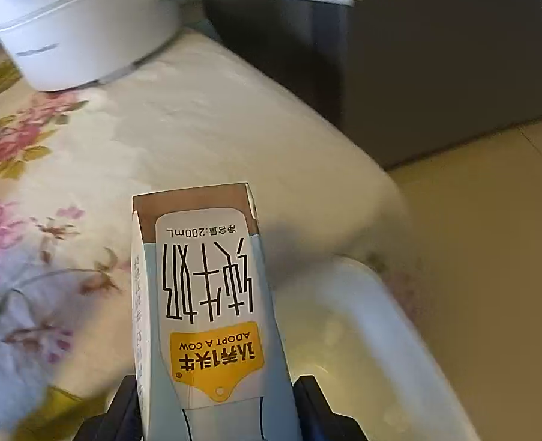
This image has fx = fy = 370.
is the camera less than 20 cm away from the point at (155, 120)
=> No.
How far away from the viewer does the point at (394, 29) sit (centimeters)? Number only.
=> 38.3
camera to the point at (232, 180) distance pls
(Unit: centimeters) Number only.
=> 26.5
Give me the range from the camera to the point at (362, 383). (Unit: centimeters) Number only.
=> 36.3
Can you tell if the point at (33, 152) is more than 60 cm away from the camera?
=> No.
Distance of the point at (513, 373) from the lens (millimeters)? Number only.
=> 441
